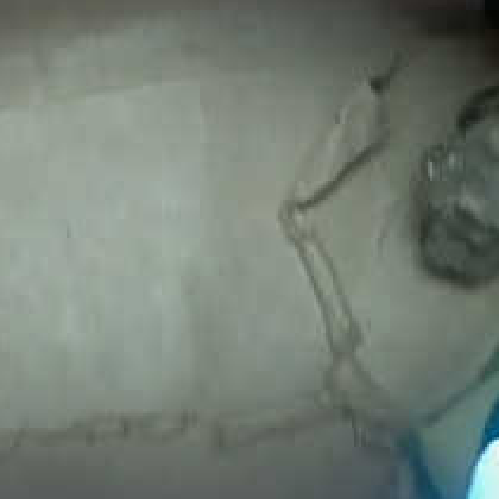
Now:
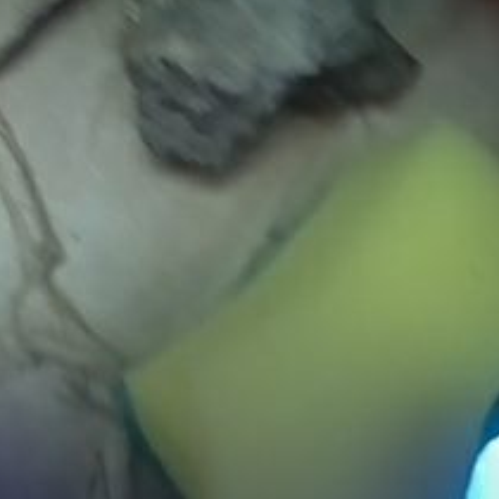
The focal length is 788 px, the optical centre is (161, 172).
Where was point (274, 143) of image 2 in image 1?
out of view
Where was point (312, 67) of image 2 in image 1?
out of view
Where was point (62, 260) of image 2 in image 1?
[360, 341]
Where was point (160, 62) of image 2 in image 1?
[454, 208]
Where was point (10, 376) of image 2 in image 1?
[323, 425]
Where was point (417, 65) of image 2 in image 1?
out of view
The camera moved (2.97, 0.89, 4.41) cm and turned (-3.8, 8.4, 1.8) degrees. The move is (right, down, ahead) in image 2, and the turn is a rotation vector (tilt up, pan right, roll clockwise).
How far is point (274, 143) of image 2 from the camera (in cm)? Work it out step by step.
In image 1: out of view, so can't triangulate
Estimated depth ≈ 11.5 cm
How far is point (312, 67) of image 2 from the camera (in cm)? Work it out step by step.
In image 1: out of view, so can't triangulate
Estimated depth ≈ 8.9 cm
